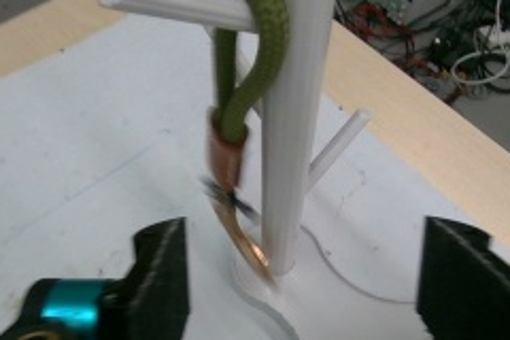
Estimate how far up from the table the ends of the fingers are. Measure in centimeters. 16.7 centimetres.
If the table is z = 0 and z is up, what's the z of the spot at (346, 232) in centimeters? 0.0 centimetres.
